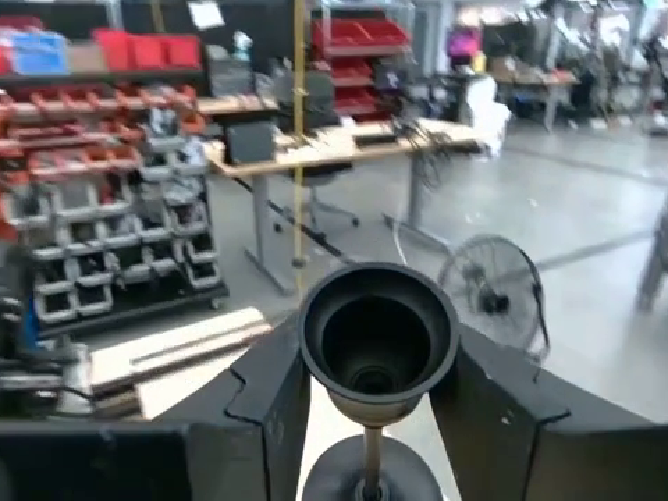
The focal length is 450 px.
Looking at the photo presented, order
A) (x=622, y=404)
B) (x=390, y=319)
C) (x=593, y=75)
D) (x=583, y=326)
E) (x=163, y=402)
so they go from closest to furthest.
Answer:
(x=390, y=319), (x=163, y=402), (x=622, y=404), (x=583, y=326), (x=593, y=75)

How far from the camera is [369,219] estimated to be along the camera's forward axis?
361.4 cm

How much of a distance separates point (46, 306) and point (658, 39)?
21.854 feet

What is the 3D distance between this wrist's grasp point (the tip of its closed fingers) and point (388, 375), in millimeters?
13

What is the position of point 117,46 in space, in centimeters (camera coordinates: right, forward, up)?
(-91.3, 186.4, 85.9)

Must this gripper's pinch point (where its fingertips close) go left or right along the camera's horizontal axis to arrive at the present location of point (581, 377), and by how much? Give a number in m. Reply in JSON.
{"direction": "right", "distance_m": 1.049}

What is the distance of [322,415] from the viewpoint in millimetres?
441

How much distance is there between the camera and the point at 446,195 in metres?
4.131

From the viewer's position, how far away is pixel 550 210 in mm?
3738

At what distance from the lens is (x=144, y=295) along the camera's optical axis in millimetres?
2246

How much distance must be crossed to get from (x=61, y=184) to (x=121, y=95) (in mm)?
476

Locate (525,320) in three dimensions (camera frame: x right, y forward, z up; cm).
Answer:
(80.7, 192.1, -29.7)

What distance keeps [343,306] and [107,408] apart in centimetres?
65.0

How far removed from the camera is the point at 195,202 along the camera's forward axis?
2241 mm

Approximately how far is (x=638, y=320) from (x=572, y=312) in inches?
11.87

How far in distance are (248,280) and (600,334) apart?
189.6 cm

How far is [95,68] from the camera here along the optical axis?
184.9 cm

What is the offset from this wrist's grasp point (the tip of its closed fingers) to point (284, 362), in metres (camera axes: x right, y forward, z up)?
(-0.016, -0.031, 0.000)

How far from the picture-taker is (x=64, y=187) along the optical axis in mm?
1964

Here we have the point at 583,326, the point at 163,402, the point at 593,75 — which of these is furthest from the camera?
the point at 593,75

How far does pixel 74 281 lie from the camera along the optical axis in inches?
80.75

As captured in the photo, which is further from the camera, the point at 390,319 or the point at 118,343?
the point at 118,343

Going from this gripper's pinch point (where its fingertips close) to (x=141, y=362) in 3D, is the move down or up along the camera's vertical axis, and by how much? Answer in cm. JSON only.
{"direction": "down", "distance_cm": 16.2}

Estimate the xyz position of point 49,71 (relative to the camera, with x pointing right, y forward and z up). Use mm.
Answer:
(-1155, 1783, 726)

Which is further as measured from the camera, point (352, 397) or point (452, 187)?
point (452, 187)

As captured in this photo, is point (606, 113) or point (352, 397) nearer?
point (352, 397)

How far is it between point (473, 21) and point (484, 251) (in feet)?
14.810
